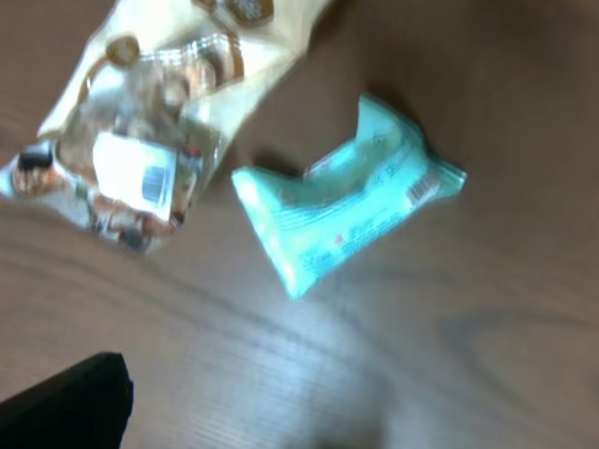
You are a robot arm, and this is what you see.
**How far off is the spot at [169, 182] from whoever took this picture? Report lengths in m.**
About 0.275 m

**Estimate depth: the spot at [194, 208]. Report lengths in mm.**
About 325 mm

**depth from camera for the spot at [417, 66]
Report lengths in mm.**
About 295 mm

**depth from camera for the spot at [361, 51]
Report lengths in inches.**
About 11.8 in

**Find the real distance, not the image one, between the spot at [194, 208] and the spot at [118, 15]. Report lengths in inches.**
About 5.3 in

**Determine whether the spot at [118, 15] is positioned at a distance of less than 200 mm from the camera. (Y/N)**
N

